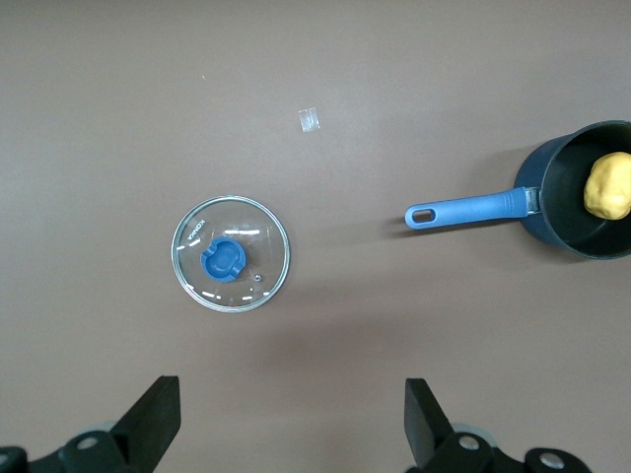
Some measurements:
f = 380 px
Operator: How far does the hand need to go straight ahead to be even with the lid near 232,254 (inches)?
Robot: 13.9 in
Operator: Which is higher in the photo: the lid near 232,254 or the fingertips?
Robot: The lid near 232,254
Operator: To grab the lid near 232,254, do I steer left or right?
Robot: Left
